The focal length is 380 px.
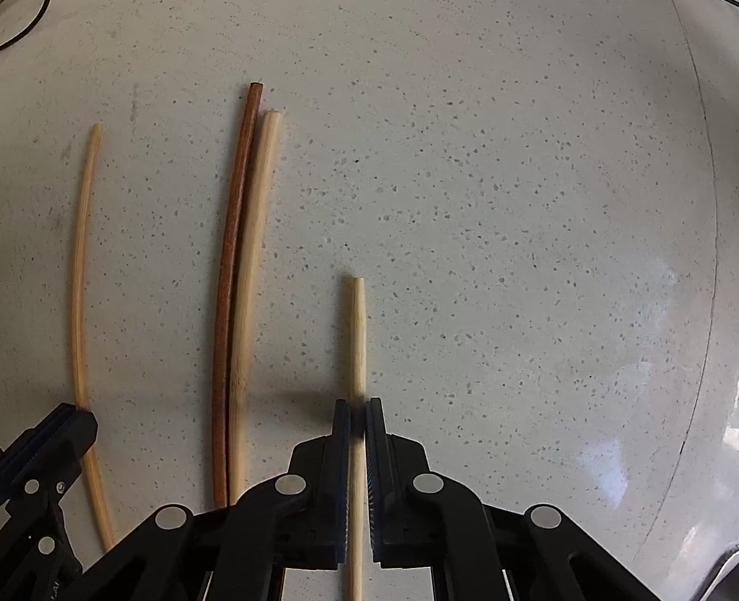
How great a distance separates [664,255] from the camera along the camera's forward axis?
0.108 metres

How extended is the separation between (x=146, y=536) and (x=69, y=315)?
0.391 ft

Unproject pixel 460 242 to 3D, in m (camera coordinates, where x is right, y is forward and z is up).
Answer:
(0.028, 0.114, 0.018)

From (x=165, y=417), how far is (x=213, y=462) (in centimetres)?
2.5

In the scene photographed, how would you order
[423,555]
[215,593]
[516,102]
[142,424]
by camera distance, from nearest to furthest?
[215,593] < [423,555] < [516,102] < [142,424]

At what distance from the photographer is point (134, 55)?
113mm

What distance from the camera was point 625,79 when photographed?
0.102m

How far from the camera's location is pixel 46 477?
0.085 meters

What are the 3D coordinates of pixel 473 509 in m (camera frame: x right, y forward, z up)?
(0.021, 0.066, -0.041)

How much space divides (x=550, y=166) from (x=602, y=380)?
7.5 centimetres

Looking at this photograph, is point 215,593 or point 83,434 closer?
point 215,593

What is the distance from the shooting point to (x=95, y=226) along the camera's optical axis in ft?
0.397

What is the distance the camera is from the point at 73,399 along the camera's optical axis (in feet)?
0.428

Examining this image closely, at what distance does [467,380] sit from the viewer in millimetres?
118

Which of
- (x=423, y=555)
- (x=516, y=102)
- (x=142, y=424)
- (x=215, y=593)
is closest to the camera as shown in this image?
(x=215, y=593)

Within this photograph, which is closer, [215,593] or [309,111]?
[215,593]

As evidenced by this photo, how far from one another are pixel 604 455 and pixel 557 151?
0.365ft

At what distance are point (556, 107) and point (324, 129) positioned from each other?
78mm

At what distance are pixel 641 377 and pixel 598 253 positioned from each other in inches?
1.98

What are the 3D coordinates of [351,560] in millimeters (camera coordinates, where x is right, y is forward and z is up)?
(-6, 128, -104)

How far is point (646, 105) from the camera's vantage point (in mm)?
102

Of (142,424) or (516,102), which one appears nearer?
(516,102)

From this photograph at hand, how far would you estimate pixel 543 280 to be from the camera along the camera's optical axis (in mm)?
113
